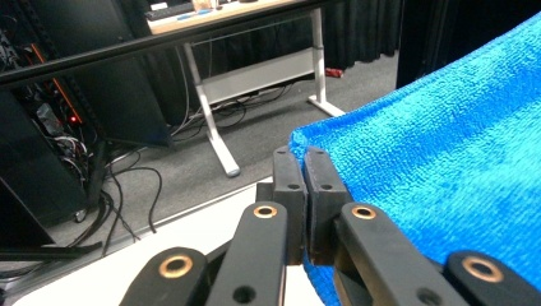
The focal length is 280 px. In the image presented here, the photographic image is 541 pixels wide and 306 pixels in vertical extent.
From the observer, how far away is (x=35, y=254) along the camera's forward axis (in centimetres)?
100.6

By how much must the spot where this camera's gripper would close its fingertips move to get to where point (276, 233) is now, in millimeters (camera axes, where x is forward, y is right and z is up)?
(-50, -8, -11)

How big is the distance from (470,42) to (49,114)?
2046 mm

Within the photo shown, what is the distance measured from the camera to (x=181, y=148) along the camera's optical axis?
1.679 metres

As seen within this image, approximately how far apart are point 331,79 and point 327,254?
2284 mm

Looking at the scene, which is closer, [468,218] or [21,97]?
[468,218]

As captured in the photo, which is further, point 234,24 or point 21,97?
point 21,97

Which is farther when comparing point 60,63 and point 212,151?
point 212,151

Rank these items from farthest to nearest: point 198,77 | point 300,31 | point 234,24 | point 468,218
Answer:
point 300,31 → point 198,77 → point 234,24 → point 468,218

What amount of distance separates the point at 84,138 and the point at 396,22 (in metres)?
2.406

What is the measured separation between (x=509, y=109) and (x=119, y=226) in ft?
4.637

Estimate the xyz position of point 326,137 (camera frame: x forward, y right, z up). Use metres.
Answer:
(0.153, 0.030, 0.009)

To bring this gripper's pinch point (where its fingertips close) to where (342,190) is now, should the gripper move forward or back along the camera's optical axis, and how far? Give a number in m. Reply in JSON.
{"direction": "back", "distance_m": 0.034}

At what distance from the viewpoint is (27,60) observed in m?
1.353

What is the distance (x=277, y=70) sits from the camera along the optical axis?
5.332ft

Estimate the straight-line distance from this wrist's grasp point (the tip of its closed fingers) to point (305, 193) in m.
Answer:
0.031

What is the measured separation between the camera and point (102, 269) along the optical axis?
0.329 meters

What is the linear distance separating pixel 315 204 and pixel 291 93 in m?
2.037

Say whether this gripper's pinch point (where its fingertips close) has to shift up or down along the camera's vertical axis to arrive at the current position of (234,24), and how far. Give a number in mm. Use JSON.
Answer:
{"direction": "up", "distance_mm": 412}

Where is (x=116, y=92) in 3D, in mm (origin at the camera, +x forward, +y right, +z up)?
(1366, -764, 302)

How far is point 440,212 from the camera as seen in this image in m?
0.126

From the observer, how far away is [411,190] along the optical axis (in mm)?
139

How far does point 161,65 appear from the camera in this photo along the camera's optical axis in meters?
1.649

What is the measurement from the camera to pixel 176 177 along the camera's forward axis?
146.9 centimetres

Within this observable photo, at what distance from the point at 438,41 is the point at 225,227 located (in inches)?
53.34

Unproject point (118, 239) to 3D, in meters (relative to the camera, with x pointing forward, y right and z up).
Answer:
(1.193, -0.662, -0.372)

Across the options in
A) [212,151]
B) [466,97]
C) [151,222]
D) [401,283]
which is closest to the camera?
[401,283]
